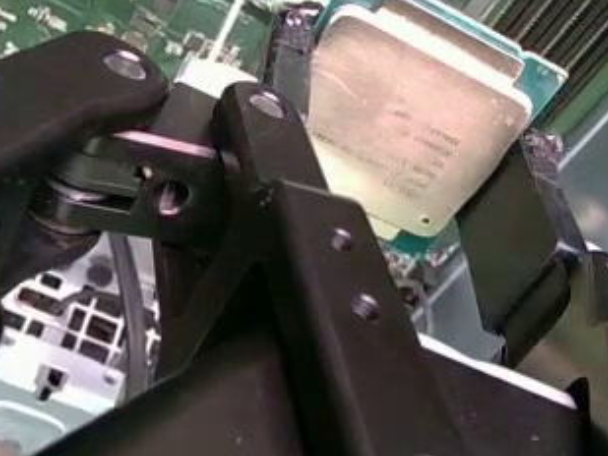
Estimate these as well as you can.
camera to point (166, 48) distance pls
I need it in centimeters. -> Around 25 centimeters.
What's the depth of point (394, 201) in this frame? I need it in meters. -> About 0.16 meters from the camera.
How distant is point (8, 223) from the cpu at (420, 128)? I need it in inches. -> Roughly 3 inches.
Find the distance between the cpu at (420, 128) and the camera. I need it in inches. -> 6 inches, roughly.
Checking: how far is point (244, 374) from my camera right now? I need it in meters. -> Roughly 0.08 meters from the viewpoint.
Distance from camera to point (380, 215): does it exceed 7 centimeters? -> Yes.
